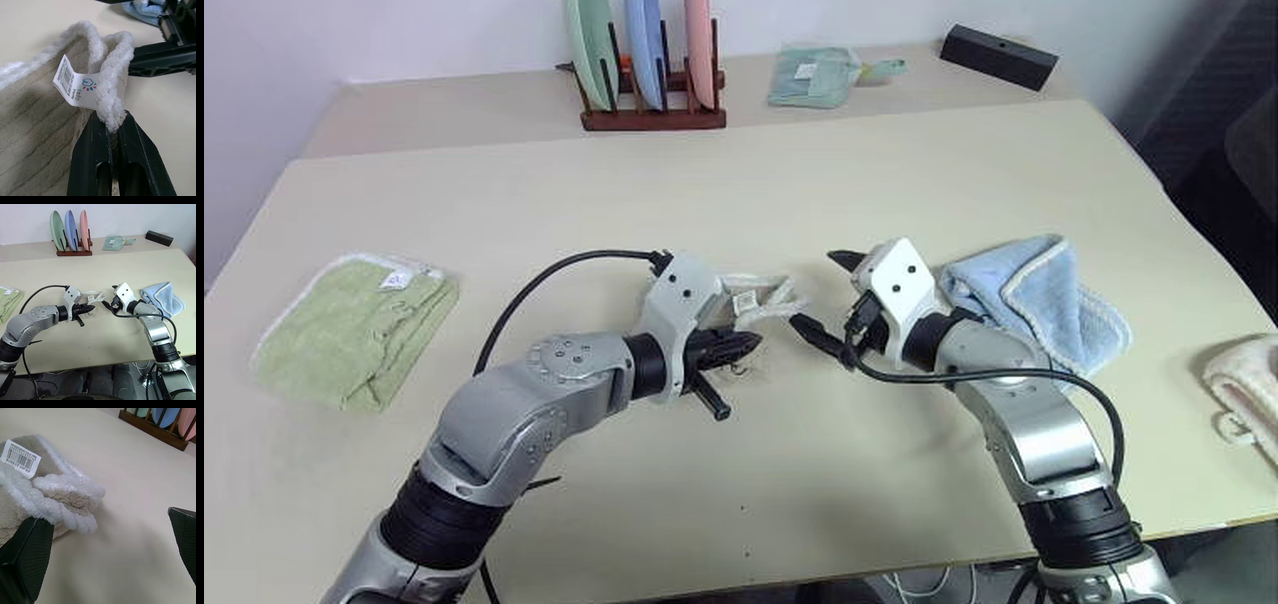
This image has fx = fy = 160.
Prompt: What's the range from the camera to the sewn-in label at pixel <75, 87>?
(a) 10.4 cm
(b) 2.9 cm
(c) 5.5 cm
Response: a

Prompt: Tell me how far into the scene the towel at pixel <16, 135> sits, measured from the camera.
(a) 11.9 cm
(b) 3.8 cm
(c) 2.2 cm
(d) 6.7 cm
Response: a

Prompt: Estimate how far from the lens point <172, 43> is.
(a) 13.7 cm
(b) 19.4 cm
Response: a

